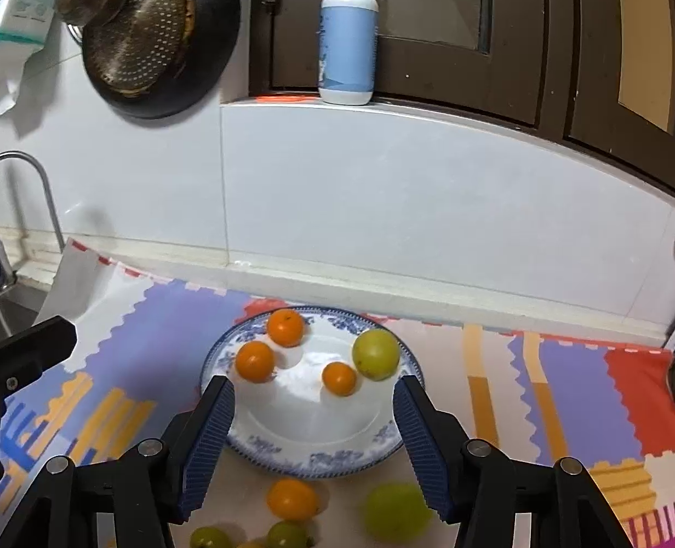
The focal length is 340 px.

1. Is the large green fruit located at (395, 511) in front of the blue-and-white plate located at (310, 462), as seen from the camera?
yes
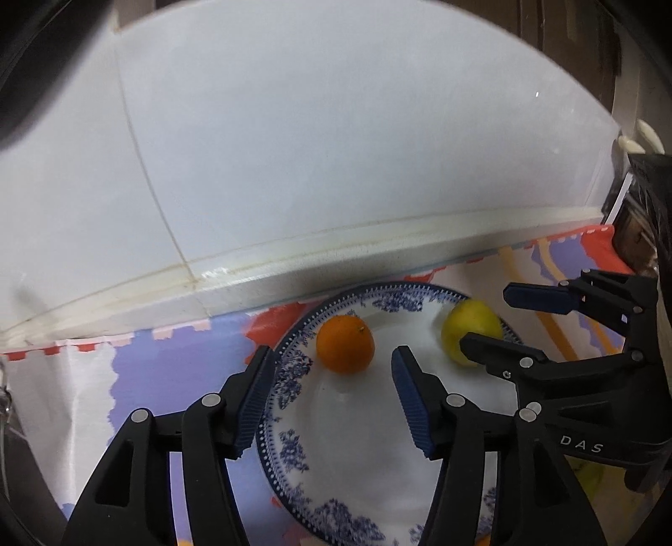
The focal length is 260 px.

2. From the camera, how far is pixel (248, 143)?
13.3 cm
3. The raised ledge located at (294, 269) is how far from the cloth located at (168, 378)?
14.3 cm
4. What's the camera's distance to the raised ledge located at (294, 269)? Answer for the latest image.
20.1 cm
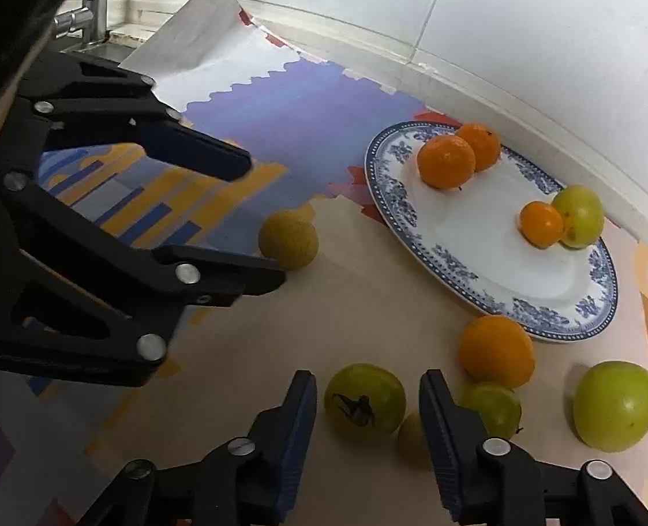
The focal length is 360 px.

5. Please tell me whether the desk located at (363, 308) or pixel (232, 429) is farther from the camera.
the desk located at (363, 308)
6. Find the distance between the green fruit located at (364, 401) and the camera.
11.1 cm
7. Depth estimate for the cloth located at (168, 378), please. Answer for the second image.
17.4 cm
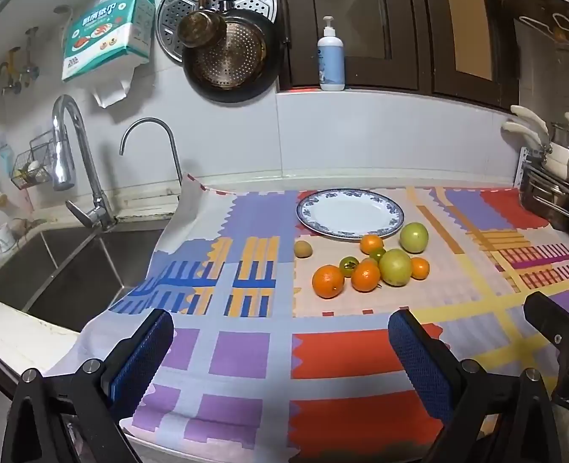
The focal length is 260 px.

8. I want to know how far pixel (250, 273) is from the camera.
38.6 cm
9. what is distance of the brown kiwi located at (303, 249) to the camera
40.3 cm
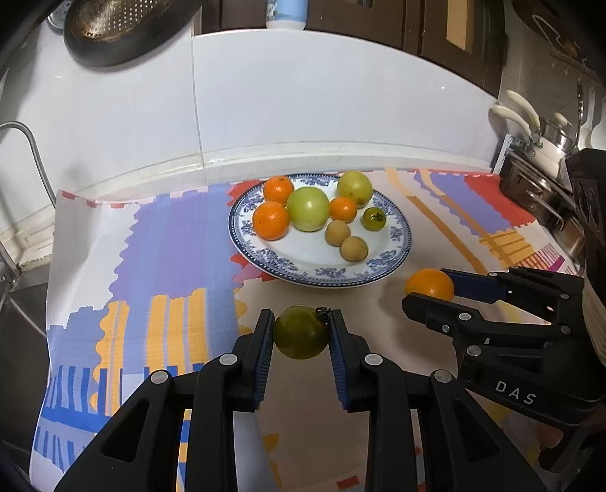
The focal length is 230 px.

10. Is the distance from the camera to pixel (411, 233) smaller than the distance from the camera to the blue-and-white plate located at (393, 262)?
no
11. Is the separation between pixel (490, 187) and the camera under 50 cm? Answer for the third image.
yes
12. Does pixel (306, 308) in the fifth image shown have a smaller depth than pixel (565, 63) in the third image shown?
yes
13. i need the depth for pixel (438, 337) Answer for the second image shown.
19.5 cm
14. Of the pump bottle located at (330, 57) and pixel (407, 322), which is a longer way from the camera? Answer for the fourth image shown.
the pump bottle located at (330, 57)
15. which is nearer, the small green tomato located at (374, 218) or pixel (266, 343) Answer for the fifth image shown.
pixel (266, 343)
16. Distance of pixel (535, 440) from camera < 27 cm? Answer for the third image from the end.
yes
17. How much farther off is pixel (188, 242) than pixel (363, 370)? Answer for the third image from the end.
5.2 cm
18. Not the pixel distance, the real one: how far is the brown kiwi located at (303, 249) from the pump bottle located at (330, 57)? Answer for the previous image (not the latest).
42.7 cm
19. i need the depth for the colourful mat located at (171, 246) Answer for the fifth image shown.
24.4 cm
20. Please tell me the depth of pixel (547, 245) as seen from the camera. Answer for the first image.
34.8 cm
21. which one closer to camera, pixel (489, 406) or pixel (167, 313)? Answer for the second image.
pixel (489, 406)
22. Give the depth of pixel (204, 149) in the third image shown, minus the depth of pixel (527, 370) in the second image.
5.9 cm
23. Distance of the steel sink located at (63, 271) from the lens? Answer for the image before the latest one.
44.6 cm
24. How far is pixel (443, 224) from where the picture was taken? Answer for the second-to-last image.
46.9 cm
